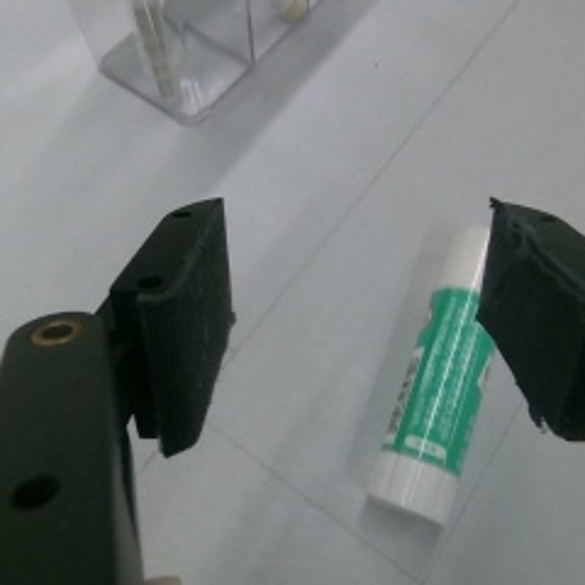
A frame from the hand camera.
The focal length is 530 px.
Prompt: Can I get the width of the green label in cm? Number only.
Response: 2.3

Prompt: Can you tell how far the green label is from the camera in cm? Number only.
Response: 16.0

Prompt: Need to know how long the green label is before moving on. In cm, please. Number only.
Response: 5.6

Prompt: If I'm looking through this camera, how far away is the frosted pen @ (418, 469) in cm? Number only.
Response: 15.3

